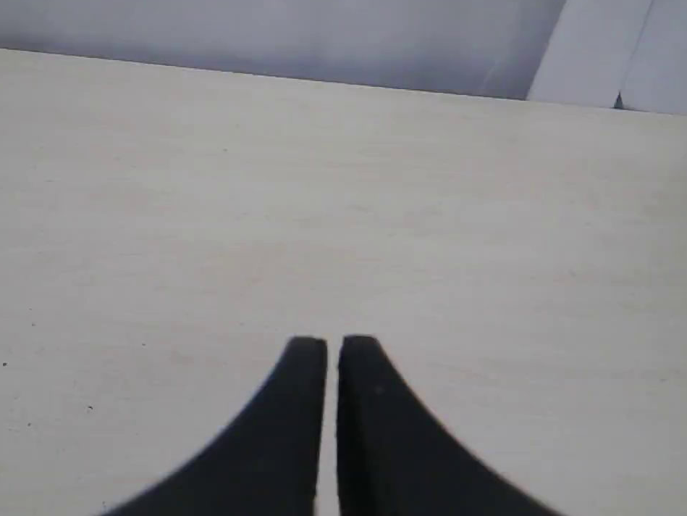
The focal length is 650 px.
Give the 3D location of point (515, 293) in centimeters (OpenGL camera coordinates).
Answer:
(11.0, -2.3, -42.1)

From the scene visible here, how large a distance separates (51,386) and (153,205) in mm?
166

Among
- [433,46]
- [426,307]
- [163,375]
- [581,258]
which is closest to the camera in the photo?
[163,375]

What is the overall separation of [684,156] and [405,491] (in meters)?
0.662

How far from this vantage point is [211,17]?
646mm

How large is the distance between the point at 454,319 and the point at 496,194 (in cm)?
16.9

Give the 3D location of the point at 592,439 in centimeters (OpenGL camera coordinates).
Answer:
(12.4, -9.0, -33.2)

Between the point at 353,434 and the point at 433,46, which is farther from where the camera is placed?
the point at 433,46

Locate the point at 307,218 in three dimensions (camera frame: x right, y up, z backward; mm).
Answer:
(-26, 28, -457)

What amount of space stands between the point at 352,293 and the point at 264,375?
87 millimetres

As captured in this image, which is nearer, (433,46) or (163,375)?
(163,375)

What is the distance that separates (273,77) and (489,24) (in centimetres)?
23.0

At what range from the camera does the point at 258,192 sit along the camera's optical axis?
476mm

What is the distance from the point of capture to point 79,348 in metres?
0.330

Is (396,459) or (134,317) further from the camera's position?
(134,317)

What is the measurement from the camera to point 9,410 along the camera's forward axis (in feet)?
0.965

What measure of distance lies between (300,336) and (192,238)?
110 millimetres

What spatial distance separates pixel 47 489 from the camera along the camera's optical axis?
10.50 inches

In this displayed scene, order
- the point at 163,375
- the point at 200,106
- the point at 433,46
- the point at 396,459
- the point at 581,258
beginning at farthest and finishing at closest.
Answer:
the point at 433,46
the point at 200,106
the point at 581,258
the point at 163,375
the point at 396,459

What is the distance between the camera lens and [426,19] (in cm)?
65.7

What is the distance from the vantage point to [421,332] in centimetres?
37.8

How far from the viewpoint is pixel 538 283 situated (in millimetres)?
434

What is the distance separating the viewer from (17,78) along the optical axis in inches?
22.53
